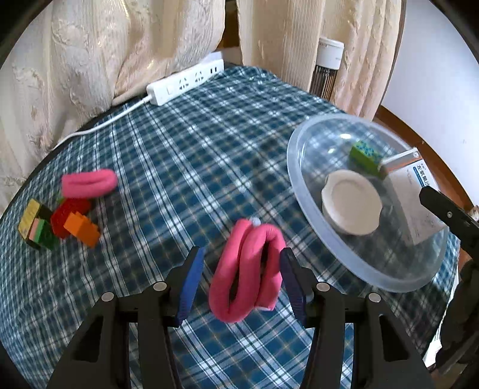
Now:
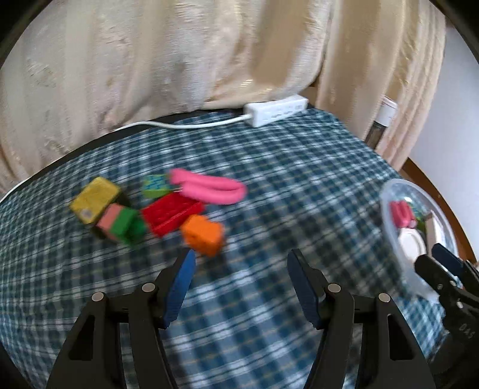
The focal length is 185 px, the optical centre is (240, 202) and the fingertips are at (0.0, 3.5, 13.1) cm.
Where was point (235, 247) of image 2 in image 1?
[108, 236]
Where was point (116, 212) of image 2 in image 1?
[36, 225]
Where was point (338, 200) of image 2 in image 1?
[232, 159]
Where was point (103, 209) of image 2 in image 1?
[31, 225]
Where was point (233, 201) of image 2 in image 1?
[102, 191]
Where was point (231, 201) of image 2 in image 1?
[101, 191]
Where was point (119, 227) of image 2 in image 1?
[37, 237]
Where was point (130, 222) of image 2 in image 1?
[41, 231]
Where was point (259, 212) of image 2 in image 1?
[132, 195]
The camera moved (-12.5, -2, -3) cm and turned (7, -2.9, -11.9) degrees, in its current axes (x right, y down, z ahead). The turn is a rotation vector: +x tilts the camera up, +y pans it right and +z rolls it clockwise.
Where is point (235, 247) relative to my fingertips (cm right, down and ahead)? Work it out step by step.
In image 1: (108, 236)
Lens distortion: too large to triangulate
Estimated depth ≈ 18.3 cm
Right of the camera = (x - centre x) · depth / focal length = (235 - 240) · 18.3 / 185 = -0.5 cm
Down from the camera = (y - centre y) · depth / focal length = (247 - 202) · 18.3 / 185 = 4.5 cm
Offset = (right, down, depth) - fingertips = (-0.5, 4.5, 18.3) - (0.0, 3.5, 13.1) = (-0.5, 1.0, 5.2) cm
Is that point where the fingertips would close? no
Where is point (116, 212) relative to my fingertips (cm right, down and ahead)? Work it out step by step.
In image 1: (36, 225)
Lens distortion: too large to triangulate
Estimated depth ≈ 16.3 cm
Right of the camera ≈ -13.1 cm
Down from the camera ≈ 1.0 cm
Offset = (right, down, depth) - fingertips = (-13.1, 1.0, 16.3) - (0.0, 3.5, 13.1) = (-13.1, -2.5, 3.2) cm
Is that point where the fingertips would close? no
